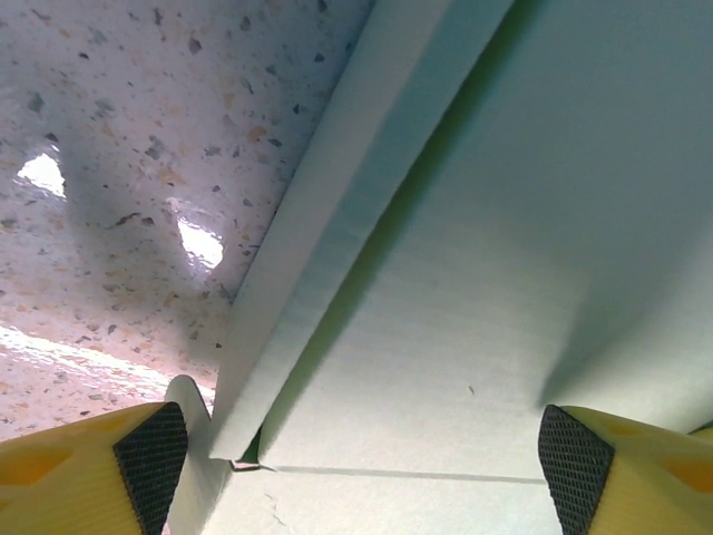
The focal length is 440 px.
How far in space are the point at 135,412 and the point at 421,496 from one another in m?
0.073

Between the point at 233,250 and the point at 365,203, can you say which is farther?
the point at 233,250

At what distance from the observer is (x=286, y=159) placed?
0.297 feet

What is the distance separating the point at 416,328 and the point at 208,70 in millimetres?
59

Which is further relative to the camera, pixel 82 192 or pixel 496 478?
pixel 496 478

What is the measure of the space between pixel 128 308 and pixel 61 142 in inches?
1.58

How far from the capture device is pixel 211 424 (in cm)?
8.1

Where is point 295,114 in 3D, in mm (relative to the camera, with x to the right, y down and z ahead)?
(-12, -30, 86)

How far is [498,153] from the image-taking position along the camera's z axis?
6.0 cm

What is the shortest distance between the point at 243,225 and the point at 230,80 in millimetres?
31

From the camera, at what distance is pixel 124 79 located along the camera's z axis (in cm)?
7.6

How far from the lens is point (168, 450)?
0.086 meters

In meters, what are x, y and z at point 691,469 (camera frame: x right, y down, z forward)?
(0.051, 0.031, 0.065)

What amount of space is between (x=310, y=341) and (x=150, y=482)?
0.042m

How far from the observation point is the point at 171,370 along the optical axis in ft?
0.381

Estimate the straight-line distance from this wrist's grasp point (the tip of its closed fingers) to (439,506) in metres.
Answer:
0.045

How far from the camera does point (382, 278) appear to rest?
6.8 cm

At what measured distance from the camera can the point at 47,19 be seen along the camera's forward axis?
0.069 metres

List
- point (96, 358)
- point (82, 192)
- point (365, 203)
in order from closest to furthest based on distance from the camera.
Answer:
point (365, 203), point (82, 192), point (96, 358)

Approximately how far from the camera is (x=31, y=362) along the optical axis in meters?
0.104

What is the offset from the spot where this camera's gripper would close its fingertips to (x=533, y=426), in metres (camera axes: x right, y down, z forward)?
(0.042, 0.005, 0.012)

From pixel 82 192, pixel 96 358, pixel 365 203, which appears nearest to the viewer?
pixel 365 203

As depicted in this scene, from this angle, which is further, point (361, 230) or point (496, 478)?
point (496, 478)

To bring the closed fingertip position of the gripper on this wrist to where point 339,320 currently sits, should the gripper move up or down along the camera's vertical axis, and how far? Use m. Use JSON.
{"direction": "up", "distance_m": 0.026}

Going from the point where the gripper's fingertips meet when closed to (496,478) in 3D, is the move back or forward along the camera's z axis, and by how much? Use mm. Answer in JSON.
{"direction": "forward", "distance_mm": 24}

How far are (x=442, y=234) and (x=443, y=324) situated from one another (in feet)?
0.063

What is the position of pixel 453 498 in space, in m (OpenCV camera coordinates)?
(0.027, 0.063, 0.117)
